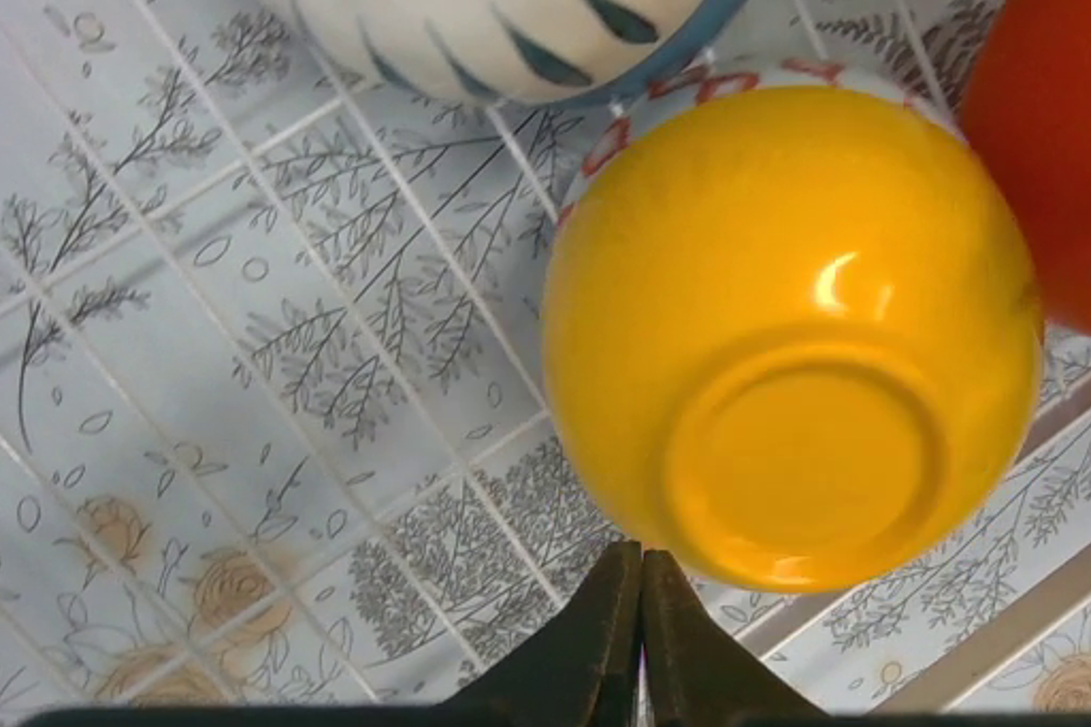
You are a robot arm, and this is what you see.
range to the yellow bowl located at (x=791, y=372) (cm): 14.1
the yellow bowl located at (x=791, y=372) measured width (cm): 10.0
